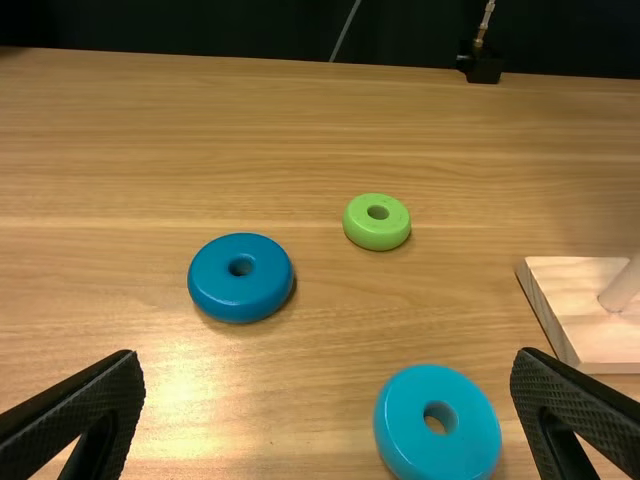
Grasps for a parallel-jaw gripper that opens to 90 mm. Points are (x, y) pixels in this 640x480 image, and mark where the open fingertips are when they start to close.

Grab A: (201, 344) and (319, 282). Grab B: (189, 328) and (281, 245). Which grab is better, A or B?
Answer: B

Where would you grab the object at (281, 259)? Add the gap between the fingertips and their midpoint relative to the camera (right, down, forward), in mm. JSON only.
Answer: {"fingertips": [[172, 292], [306, 275]], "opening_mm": 87, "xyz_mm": [-54, 30, 258]}

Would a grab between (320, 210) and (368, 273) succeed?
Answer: No

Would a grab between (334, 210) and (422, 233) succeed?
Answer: Yes

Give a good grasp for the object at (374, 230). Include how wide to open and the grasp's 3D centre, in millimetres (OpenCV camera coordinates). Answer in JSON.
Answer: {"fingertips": [[330, 218], [422, 238]], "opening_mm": 73, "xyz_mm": [41, -8, 307]}

